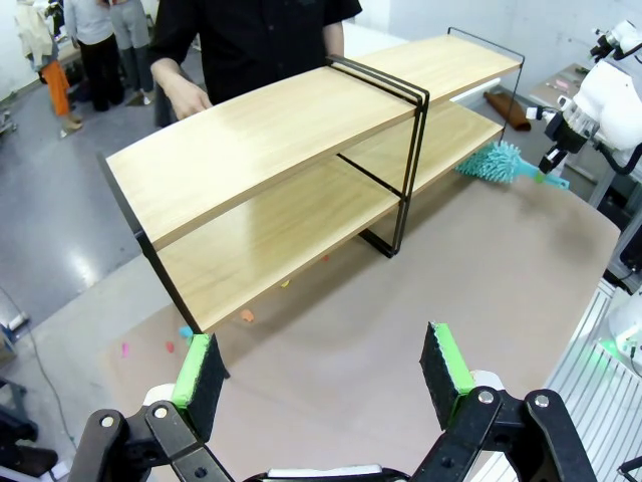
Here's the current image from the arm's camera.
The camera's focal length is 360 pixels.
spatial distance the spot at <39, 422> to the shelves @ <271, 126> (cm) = 168.2
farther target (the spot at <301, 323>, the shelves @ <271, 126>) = spot at <301, 323>
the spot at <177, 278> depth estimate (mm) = 512
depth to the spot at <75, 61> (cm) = 288.0
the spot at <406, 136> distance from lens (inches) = 29.6
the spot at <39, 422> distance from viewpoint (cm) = 114.1
